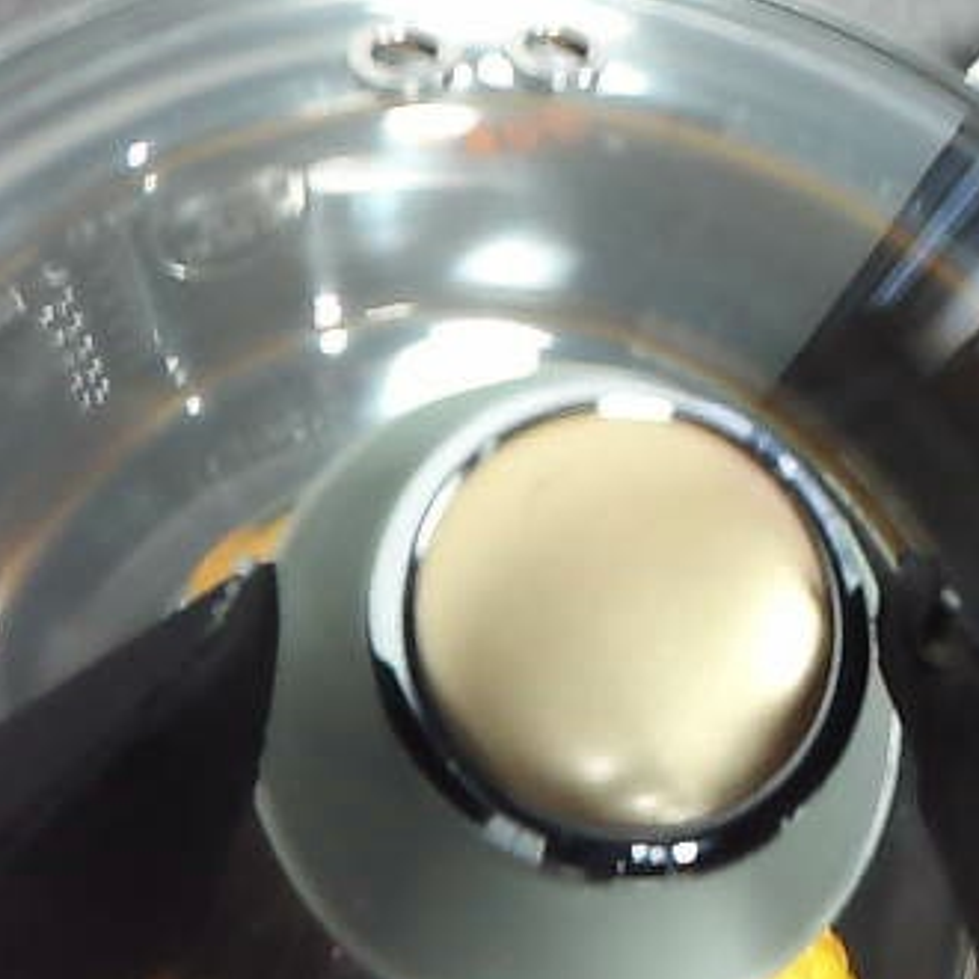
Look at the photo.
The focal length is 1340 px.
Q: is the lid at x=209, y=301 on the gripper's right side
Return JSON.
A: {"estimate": false}
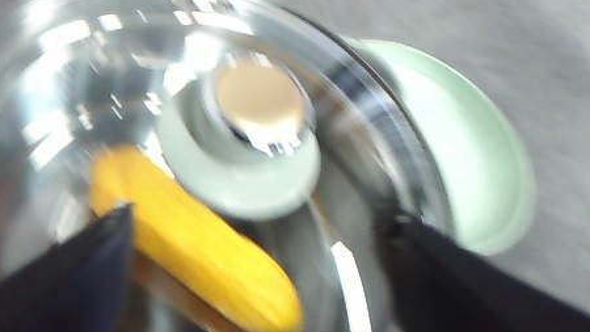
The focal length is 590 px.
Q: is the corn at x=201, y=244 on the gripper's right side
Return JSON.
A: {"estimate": false}
